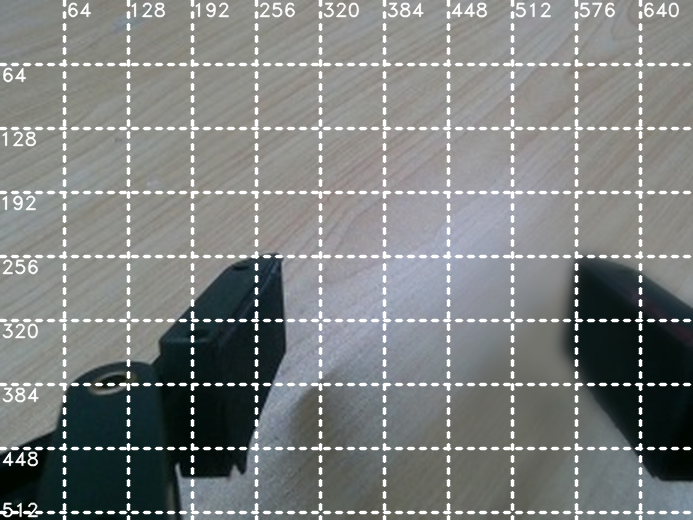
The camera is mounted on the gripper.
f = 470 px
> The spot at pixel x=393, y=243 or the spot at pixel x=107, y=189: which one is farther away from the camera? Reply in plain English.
As for the spot at pixel x=393, y=243 and the spot at pixel x=107, y=189, the farther away is the spot at pixel x=107, y=189.
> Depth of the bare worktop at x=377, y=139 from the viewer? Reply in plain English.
The bare worktop at x=377, y=139 has a depth from the camera of 17.4 cm.
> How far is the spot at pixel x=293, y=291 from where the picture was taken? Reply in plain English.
Along the camera's viewing axis, the spot at pixel x=293, y=291 is 14.0 cm out.
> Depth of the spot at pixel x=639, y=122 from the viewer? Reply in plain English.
The depth at the spot at pixel x=639, y=122 is 16.1 cm.
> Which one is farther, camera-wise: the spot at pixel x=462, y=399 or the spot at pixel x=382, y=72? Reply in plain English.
Of the spot at pixel x=462, y=399 and the spot at pixel x=382, y=72, the more distant from the viewpoint is the spot at pixel x=382, y=72.
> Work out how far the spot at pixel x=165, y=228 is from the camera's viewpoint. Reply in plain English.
The distance between the lens and the spot at pixel x=165, y=228 is 16.1 cm.
